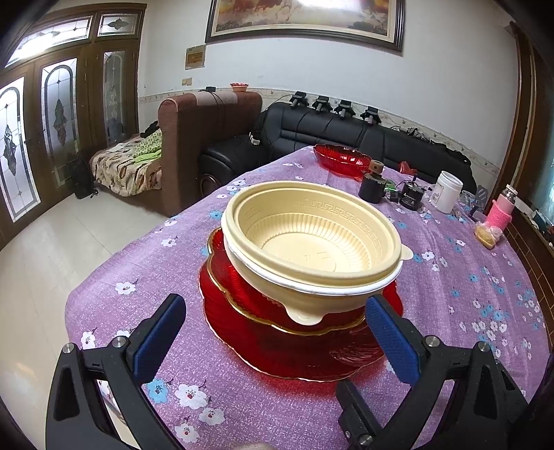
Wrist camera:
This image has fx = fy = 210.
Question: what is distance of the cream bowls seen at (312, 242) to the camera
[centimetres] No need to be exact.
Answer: 22 centimetres

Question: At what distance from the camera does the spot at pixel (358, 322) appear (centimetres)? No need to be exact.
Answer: 14 centimetres

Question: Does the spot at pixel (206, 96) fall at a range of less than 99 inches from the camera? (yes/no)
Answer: yes

